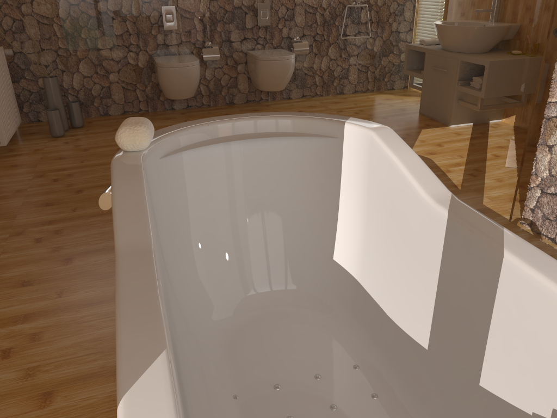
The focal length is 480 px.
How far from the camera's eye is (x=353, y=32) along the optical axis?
16.1 feet

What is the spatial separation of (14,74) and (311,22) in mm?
2748

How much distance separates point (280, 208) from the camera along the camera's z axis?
70.3 inches

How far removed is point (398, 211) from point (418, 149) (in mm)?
2211

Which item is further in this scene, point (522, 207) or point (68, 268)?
point (522, 207)

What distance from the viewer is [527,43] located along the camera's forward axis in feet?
11.8

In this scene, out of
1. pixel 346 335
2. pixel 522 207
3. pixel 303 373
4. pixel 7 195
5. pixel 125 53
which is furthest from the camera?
pixel 125 53

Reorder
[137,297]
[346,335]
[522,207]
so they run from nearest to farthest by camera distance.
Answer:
1. [137,297]
2. [346,335]
3. [522,207]

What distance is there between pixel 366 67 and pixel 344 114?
0.99 metres

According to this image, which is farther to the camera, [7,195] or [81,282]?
[7,195]

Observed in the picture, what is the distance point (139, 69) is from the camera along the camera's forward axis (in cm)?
443

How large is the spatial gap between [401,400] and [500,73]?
294 centimetres

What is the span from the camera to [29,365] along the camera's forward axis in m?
1.58

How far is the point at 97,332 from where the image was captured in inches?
67.9

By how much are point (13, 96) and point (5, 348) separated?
2843mm

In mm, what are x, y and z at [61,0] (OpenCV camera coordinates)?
(-1813, -1744, 4034)

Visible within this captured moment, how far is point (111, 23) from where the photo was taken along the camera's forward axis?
4212 mm

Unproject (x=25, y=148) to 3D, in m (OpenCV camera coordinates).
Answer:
(-1.94, -0.46, 3.69)

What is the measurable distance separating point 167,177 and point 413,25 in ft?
14.3

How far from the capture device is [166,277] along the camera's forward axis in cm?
137

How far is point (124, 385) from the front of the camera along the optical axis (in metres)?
0.71

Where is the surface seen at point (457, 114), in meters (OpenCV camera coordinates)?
(1.47, -0.77, 3.94)

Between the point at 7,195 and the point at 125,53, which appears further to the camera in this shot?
the point at 125,53
